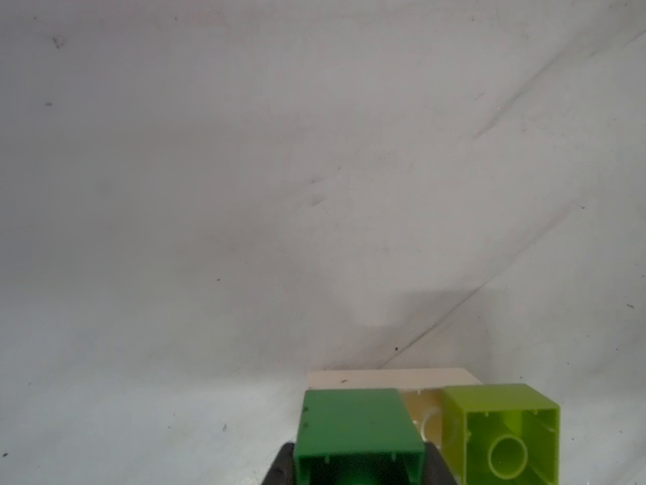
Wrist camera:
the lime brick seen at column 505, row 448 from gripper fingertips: 4.7 cm.
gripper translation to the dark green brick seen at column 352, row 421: Left: 0.3 cm; up: 1.0 cm; forward: 0.5 cm.
